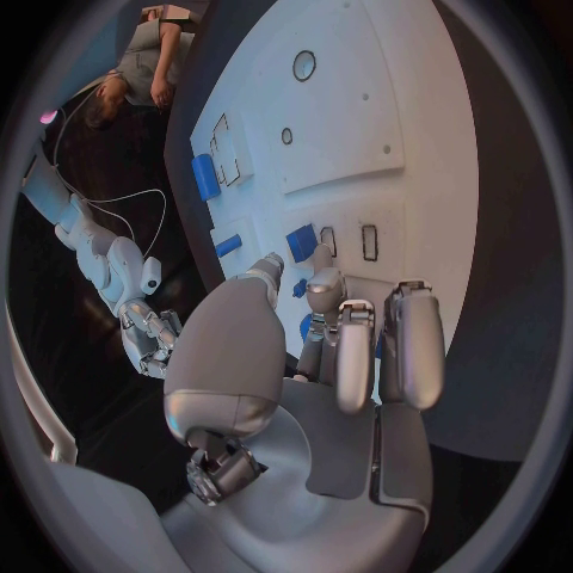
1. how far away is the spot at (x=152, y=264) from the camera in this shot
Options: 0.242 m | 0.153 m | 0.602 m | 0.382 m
0.242 m
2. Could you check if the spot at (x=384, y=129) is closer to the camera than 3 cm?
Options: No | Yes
No
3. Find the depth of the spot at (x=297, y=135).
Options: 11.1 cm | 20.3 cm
11.1 cm
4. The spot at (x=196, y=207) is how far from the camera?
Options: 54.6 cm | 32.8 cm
32.8 cm
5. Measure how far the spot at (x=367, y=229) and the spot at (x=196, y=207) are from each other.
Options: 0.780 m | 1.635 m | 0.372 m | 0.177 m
0.372 m
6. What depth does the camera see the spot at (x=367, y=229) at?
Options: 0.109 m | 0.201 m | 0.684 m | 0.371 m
0.109 m
